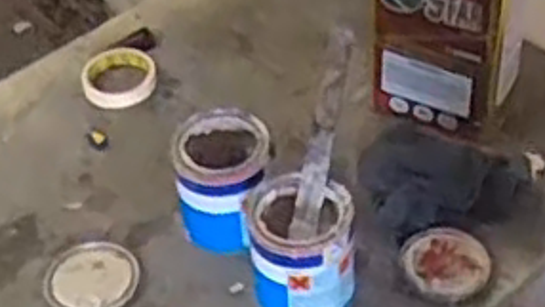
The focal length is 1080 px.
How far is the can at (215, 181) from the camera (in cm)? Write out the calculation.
Edges: (220, 108), (220, 254)
True size ≈ 15.8 cm
Size in the image = 254 - 108 = 146 px
Depth = focal length × true size / size in the image = 1080 × 15.8 / 146 = 116.9 cm
